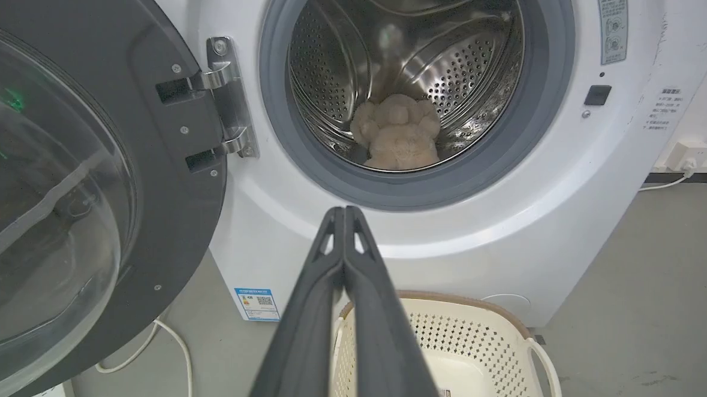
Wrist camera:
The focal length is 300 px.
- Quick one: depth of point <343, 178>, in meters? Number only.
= 0.416
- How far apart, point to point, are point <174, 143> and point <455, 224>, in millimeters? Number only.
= 375
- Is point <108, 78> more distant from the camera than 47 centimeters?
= Nope
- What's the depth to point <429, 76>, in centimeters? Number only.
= 67.8
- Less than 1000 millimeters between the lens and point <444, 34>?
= Yep
